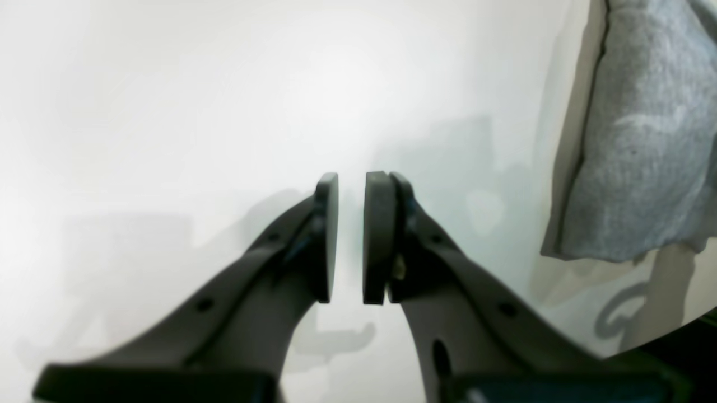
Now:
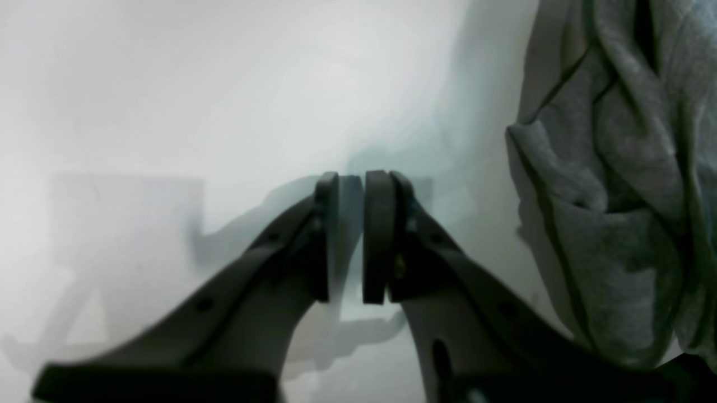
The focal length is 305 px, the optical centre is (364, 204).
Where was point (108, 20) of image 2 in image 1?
[94, 26]
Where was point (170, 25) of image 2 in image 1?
[148, 29]
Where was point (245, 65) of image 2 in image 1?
[213, 63]
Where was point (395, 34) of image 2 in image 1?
[345, 36]
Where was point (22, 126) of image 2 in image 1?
[16, 116]
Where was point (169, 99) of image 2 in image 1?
[146, 92]
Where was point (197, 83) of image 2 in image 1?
[171, 78]
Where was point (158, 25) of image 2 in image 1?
[137, 29]
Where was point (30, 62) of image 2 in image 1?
[26, 61]
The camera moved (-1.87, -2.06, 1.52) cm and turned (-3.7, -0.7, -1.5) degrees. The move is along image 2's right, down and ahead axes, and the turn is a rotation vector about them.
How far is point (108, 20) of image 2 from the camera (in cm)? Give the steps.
Match in image 1: (94, 26)
Lens distortion: small
With the camera's turn undone = (94, 26) rotated by (3.7, 0.7, 1.5) degrees = (95, -7)
Shift in y = -7 - 20 = -27 px
Pixels from centre = -7 - 204 = -211 px
Depth = (focal length · move down - pixels from centre · move ahead) / shift = (305 · (-2.06) - (-211) · 1.52) / (-27) = (-628.3 - (-320.72)) / (-27) = -307.58 / (-27) = 11.4 cm
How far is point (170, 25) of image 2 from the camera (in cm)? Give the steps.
Match in image 1: (148, 29)
Lens distortion: small
With the camera's turn undone = (148, 29) rotated by (3.7, 0.7, 1.5) degrees = (150, -2)
Shift in y = -2 - 25 = -27 px
Pixels from centre = -2 - 204 = -206 px
Depth = (focal length · move down - pixels from centre · move ahead) / shift = (305 · (-2.06) - (-206) · 1.52) / (-27) = (-628.3 - (-313.12)) / (-27) = -315.18 / (-27) = 11.7 cm
